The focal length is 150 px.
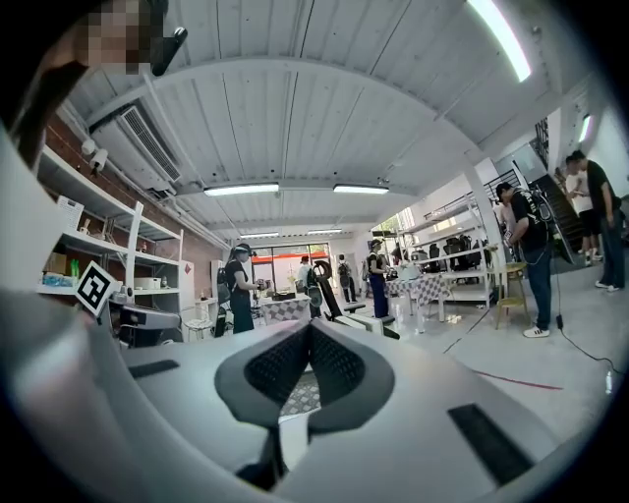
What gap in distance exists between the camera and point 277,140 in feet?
5.875

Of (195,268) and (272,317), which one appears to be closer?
(272,317)

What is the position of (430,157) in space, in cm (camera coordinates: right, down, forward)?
(230.5, -172.9, 215.2)

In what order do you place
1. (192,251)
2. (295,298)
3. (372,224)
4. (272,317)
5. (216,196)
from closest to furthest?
1. (272,317)
2. (295,298)
3. (216,196)
4. (192,251)
5. (372,224)

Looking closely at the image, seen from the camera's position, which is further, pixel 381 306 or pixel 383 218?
pixel 383 218

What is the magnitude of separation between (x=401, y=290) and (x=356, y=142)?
2.399 metres

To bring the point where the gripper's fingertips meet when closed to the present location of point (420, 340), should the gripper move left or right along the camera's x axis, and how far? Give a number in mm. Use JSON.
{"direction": "right", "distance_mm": 1449}

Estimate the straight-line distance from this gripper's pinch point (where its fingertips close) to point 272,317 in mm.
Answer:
1790

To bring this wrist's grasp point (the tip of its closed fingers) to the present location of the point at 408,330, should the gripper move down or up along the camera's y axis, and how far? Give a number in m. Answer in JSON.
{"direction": "down", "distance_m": 1.279}

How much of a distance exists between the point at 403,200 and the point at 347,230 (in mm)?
1979

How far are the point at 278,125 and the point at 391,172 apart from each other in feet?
7.770

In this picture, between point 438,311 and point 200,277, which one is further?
point 200,277

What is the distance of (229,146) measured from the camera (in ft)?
5.588

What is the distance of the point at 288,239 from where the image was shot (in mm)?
4711

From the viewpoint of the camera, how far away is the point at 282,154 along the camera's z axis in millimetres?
2063

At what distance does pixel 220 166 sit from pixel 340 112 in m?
1.959

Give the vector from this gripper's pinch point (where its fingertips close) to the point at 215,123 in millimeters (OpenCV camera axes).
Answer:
(-1162, -1557, 1186)

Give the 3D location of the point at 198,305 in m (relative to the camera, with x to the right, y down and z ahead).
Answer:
(-2.360, 1.210, 2.512)

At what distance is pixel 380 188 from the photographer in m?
2.628

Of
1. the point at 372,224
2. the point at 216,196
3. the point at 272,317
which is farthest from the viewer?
the point at 372,224

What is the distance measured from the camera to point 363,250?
15.896 feet

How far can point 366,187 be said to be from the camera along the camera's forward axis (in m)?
2.565

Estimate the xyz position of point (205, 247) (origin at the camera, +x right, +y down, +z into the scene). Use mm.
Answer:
(-3263, 10, 4000)

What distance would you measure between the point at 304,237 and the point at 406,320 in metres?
3.607

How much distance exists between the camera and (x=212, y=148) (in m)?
1.647

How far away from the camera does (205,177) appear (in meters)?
2.154

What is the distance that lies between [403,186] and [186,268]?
4.961 m
